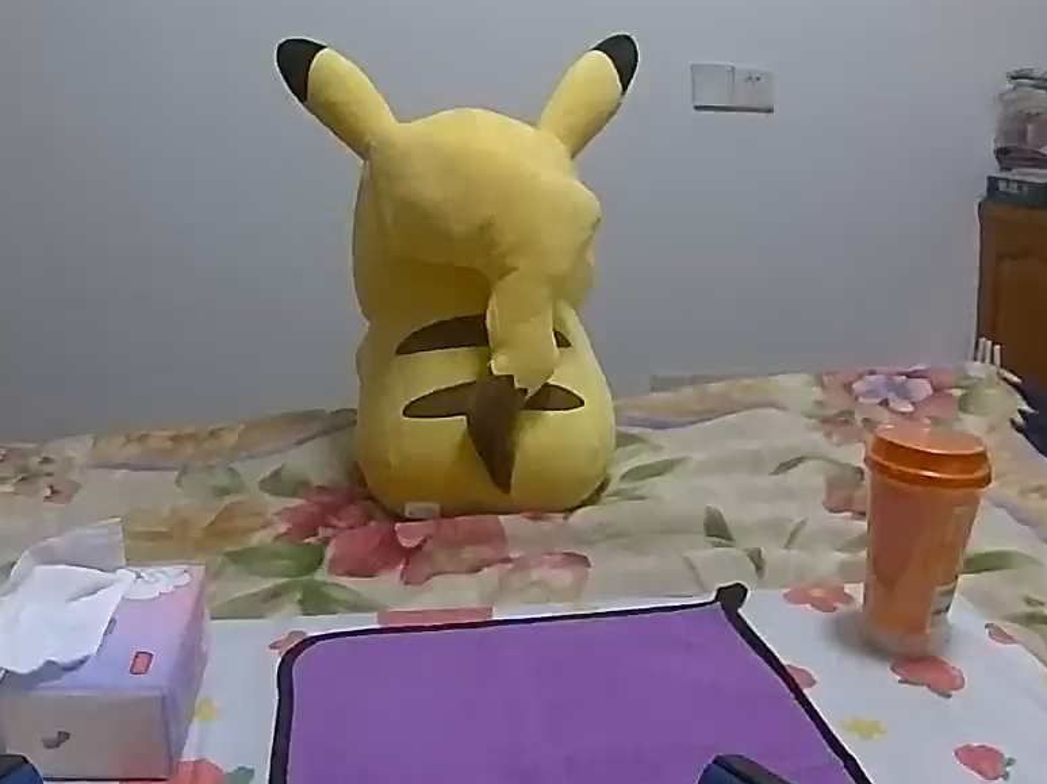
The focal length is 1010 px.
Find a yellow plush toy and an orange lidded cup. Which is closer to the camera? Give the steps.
Yellow plush toy: pixel (478, 300), depth ≈ 82.6 cm
Orange lidded cup: pixel (924, 537), depth ≈ 53.4 cm
Compare the depths: 53.4 < 82.6
Answer: orange lidded cup
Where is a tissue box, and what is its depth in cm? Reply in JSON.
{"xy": [106, 679], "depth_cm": 47.8}
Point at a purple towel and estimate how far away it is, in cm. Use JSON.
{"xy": [539, 746], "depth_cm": 50.2}
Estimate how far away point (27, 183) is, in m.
1.68
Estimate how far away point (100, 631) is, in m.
0.51
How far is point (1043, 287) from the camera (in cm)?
160.2
